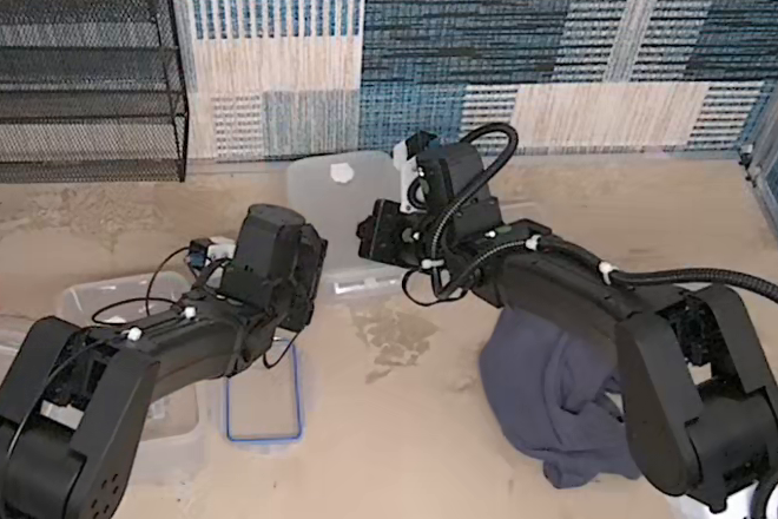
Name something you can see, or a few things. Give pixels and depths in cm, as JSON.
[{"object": "black mesh shelf rack", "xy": [13, 38], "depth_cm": 111.2}]
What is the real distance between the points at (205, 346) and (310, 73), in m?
0.520
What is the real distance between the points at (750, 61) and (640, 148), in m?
0.178
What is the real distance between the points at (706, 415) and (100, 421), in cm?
40.4
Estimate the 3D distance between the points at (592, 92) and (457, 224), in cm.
45.8
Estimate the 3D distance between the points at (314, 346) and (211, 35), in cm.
40.5
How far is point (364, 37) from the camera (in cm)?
111.9
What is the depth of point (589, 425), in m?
0.914
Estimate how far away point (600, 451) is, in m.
0.921
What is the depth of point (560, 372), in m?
0.946
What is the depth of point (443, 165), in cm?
84.1
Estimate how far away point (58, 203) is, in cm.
119.5
